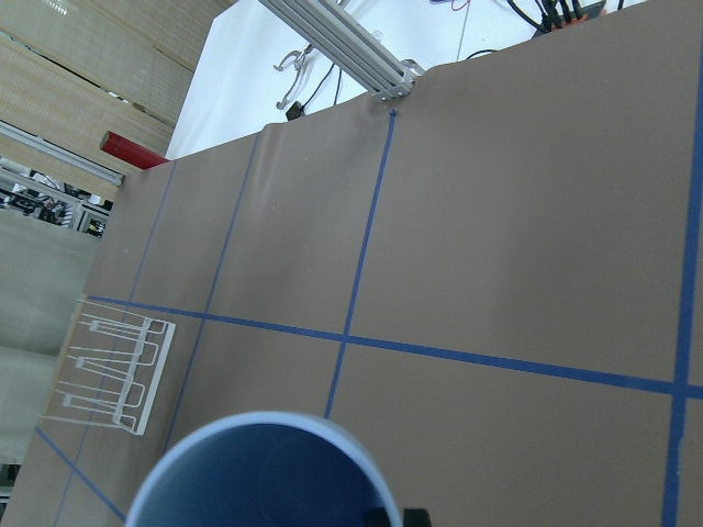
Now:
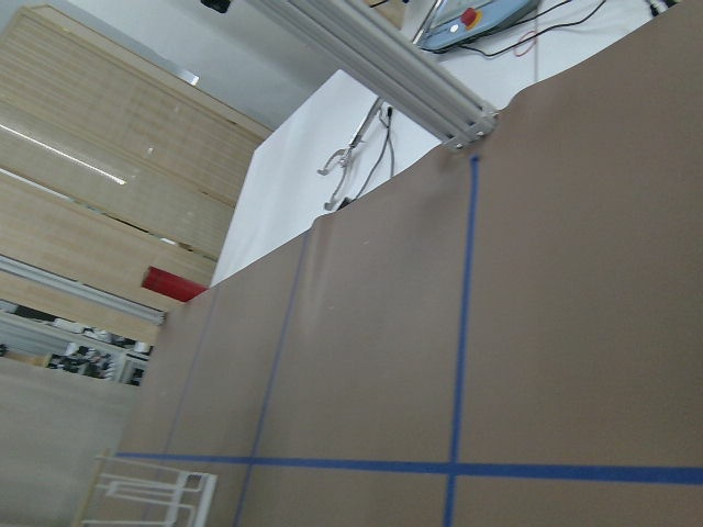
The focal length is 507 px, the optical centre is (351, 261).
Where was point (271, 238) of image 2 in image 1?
[227, 121]
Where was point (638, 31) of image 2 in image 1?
[522, 46]
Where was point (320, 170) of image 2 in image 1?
[275, 66]
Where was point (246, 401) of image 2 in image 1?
[201, 270]
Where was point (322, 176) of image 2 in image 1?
[277, 71]
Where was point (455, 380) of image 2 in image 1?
[351, 281]
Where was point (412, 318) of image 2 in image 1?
[331, 231]
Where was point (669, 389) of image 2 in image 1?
[462, 306]
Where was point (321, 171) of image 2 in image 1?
[276, 67]
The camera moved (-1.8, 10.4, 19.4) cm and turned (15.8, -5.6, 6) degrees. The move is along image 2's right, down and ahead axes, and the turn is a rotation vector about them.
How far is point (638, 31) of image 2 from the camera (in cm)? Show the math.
Match in image 1: (522, 46)
Lens distortion: small
Without the rotation = (522, 46) rotated by (-15.8, 5.6, -6) degrees = (548, 174)
Shift in y = 174 - 31 = 143 px
Pixels from centre = 174 - 261 = -87 px
Depth = (focal length * move down - pixels from centre * move ahead) / shift = (507 * 10.4 - (-87) * 19.4) / 143 = (5272.8 - (-1687.8)) / 143 = 6960.6 / 143 = 48.7 cm
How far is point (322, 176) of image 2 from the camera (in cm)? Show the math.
Match in image 1: (277, 71)
Lens distortion: small
Without the rotation = (277, 71) rotated by (-15.8, 5.6, -6) degrees = (319, 225)
Shift in y = 225 - 176 = 49 px
Pixels from centre = 225 - 261 = -36 px
Depth = (focal length * move down - pixels from centre * move ahead) / shift = (507 * 10.4 - (-36) * 19.4) / 49 = (5272.8 - (-698.4)) / 49 = 5971.2 / 49 = 121.9 cm
